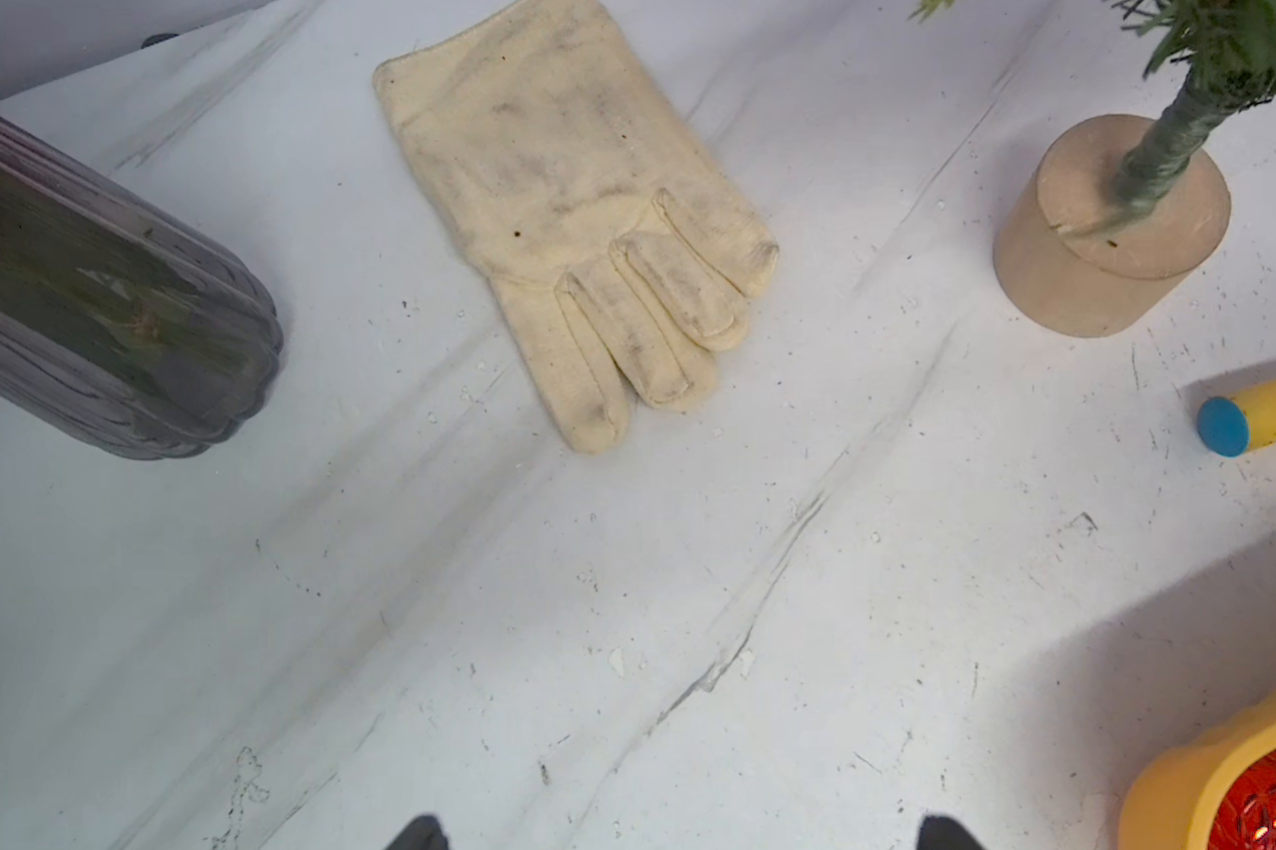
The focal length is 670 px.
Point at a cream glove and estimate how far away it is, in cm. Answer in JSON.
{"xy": [624, 251], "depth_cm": 33.6}
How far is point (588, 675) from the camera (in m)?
0.29
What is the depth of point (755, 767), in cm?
27.7
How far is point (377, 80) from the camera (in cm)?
36.7
